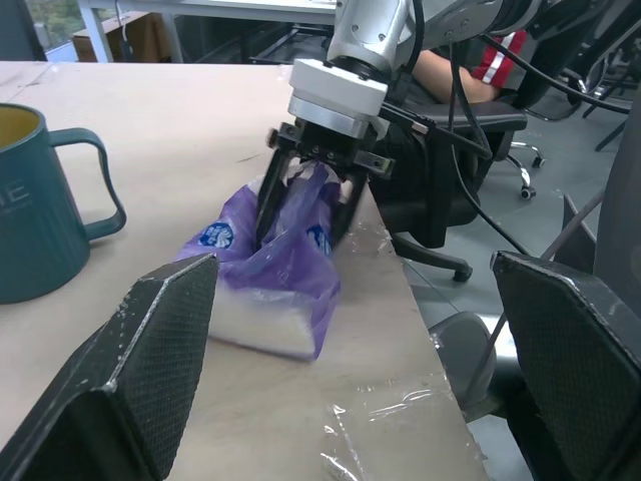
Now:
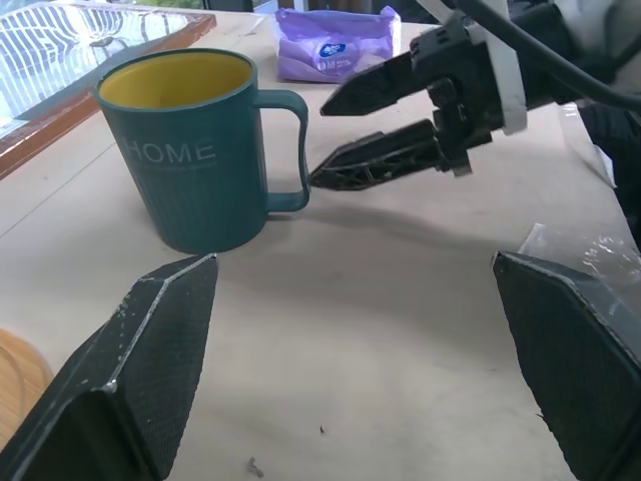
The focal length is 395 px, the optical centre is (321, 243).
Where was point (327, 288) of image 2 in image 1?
hidden
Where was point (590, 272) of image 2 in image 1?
[351, 247]
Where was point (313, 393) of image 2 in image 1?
hidden
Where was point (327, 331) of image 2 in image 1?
hidden
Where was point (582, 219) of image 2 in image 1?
hidden
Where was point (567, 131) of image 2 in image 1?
hidden
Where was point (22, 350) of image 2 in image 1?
out of view
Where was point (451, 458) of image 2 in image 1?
[253, 413]
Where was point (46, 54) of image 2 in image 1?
out of view
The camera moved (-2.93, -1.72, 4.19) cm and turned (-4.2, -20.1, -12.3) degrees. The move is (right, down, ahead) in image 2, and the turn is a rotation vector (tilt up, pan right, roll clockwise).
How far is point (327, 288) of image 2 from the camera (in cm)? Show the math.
Same point in image 1: hidden, so can't triangulate
Depth: about 20.4 cm
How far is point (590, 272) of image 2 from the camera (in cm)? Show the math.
Same point in image 1: (351, 247)
Lens distortion: small
Corrected for the turn = (351, 247) rotated by (4.2, 20.1, 12.3) degrees = (501, 240)
Parallax in x = 501 - 590 = -89 px
Pixels from centre = 501 - 321 = 180 px
Depth = (focal length * move right - pixels from centre * move ahead) / parallax = (395 * (-2.93) - 180 * 4.19) / (-89) = (-1157.35 - 754.2) / (-89) = -1911.55 / (-89) = 21.5 cm
